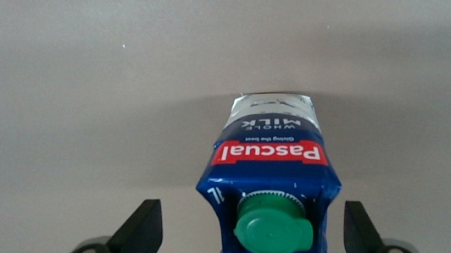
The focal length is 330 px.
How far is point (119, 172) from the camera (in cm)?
34.6
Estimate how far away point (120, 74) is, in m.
0.321
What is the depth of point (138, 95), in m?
0.326
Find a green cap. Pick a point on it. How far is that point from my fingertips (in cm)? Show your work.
Where the fingertips would meet: at (252, 221), depth: about 16.4 cm
Green cap: at (273, 228), depth: about 14.0 cm
Ahead = object depth - fingertip depth = 14.0 - 16.4 = -2.4 cm
Right of the fingertips: about 1.0 cm
Down from the fingertips: about -0.6 cm
Distance = sqrt(ahead^2 + right^2 + down^2) = sqrt((-2.4)^2 + 1.0^2 + (-0.6)^2) = 2.7 cm
